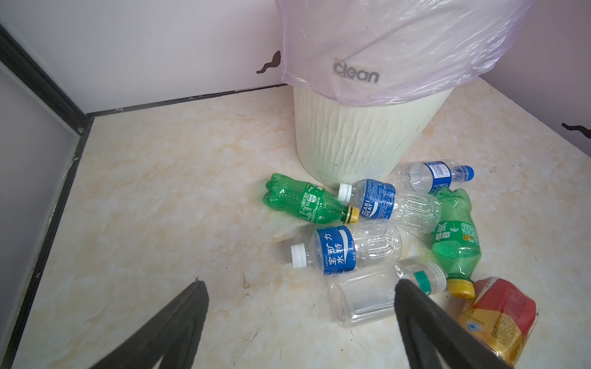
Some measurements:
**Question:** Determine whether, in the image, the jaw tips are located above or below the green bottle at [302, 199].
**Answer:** below

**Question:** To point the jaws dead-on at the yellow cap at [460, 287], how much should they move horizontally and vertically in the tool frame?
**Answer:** right 8.9 inches, down 6.7 inches

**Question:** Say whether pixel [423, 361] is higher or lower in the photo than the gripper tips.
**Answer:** lower

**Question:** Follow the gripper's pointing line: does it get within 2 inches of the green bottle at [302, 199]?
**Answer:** no

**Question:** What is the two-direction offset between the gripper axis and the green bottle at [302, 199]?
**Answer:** right 0.4 inches, down 3.6 inches

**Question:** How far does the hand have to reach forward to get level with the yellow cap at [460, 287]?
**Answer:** roughly 5.0 inches

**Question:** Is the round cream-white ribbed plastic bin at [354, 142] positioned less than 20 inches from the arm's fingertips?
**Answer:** yes

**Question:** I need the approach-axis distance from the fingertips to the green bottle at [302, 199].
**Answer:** roughly 8.6 inches

